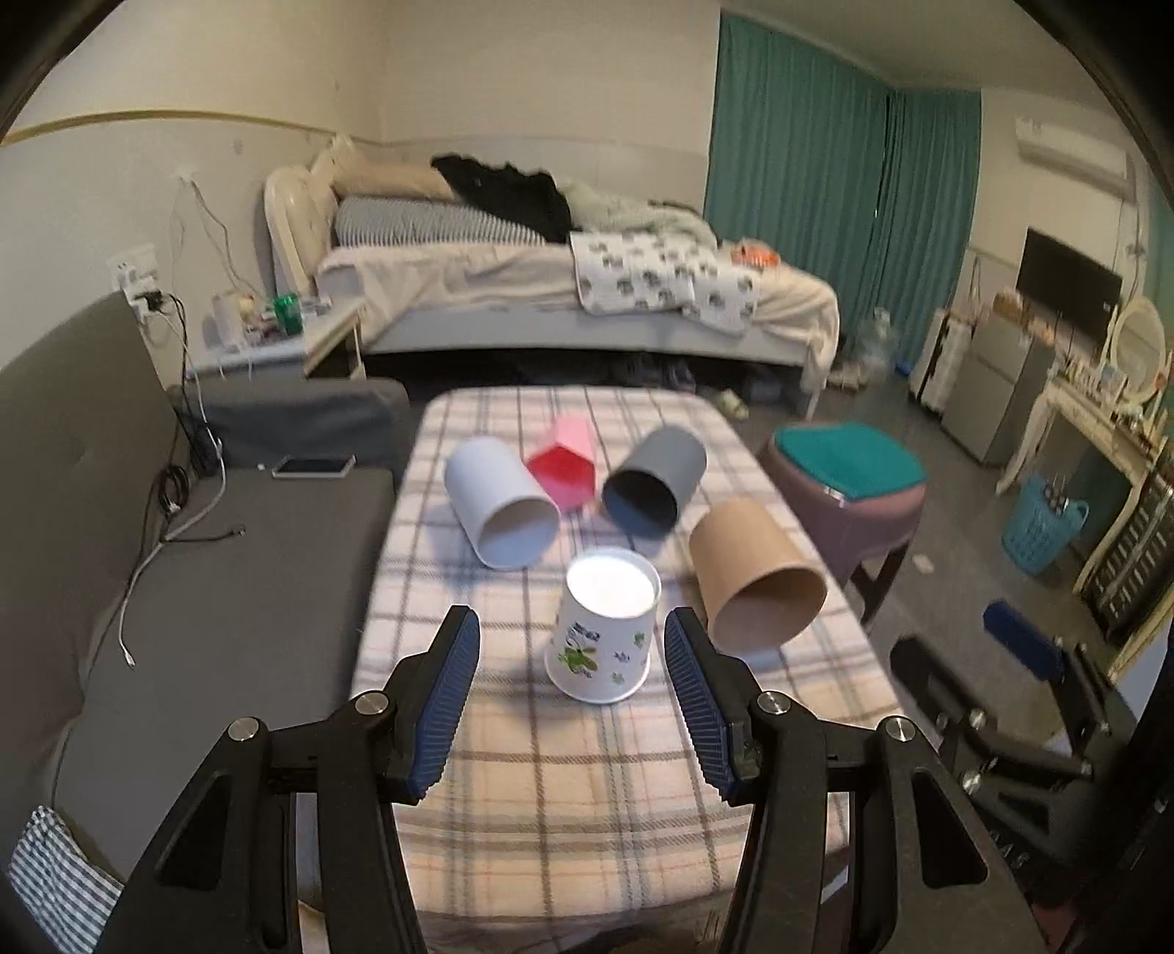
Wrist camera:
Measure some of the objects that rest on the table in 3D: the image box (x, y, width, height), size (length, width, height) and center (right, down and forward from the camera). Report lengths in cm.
- white paper cup: [545, 547, 116, 157]; [6.1, 6.0, 8.1]; [1.3, 9.6, 26.1] cm

